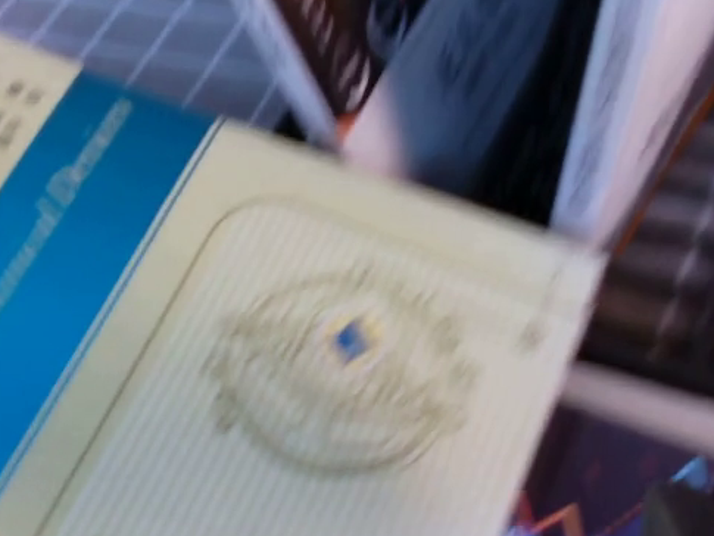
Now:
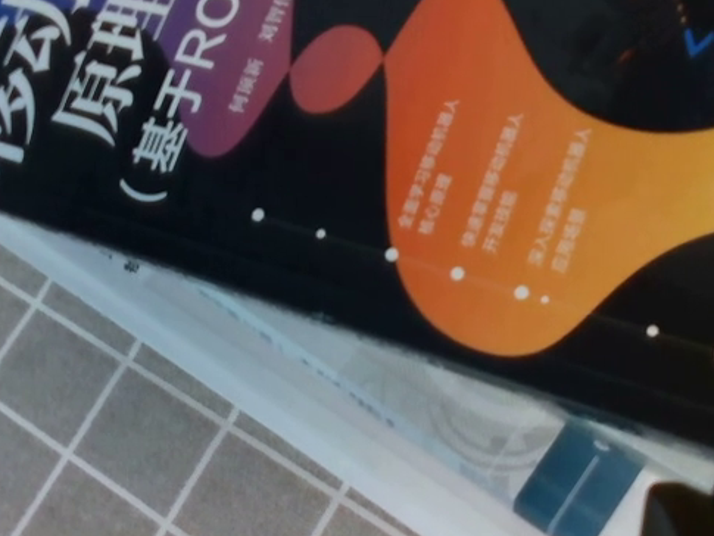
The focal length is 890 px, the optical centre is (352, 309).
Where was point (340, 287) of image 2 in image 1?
out of view
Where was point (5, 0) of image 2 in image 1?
out of view
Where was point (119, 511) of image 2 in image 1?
out of view
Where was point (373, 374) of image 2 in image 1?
out of view
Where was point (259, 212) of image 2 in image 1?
out of view
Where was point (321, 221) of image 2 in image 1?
out of view
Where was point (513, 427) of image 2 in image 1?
out of view
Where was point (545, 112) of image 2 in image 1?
out of view
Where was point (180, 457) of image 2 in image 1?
out of view
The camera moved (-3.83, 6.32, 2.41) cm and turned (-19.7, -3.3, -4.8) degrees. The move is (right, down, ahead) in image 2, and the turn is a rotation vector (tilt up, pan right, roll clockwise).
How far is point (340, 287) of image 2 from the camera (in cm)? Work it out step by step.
Same point in image 1: out of view, so can't triangulate
Depth by eye ≈ 21.7 cm
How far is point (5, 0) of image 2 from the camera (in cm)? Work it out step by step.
Same point in image 1: out of view, so can't triangulate
Depth by eye ≈ 26.6 cm
